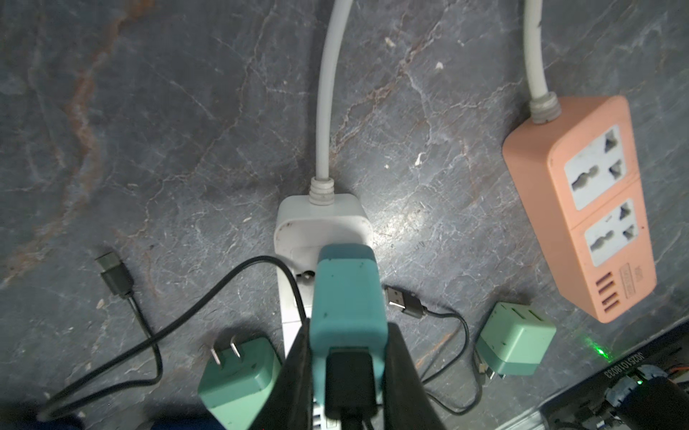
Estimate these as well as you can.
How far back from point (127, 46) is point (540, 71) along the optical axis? 2.6 cm
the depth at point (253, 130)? 12.2 cm
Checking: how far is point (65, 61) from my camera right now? 10.1 cm
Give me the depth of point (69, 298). 13.3 cm
